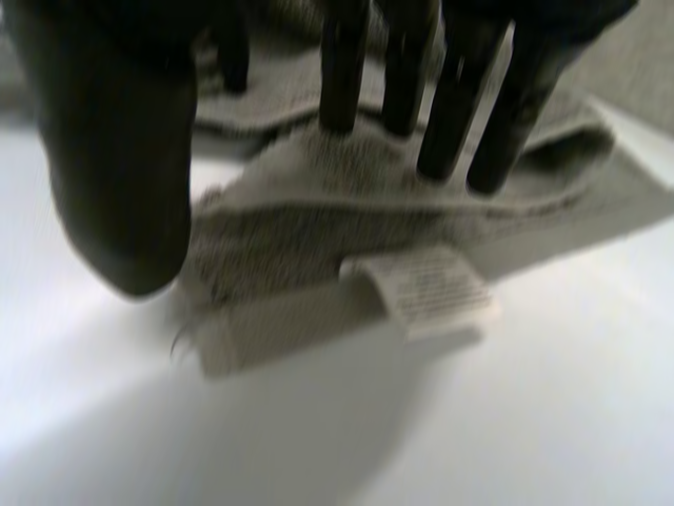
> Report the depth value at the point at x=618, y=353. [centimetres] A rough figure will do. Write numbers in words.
seventeen centimetres
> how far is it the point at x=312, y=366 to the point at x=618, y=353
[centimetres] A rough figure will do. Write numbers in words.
thirteen centimetres
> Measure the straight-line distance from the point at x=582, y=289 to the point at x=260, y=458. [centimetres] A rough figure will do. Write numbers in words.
seventeen centimetres
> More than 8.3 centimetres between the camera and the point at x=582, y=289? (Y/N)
Y
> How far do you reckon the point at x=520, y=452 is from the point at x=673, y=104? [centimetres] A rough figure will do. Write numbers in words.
sixty-eight centimetres
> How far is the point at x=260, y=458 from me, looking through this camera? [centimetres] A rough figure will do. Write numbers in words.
eleven centimetres
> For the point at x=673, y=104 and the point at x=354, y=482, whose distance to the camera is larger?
the point at x=673, y=104
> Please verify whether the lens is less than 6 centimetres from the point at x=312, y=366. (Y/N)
N
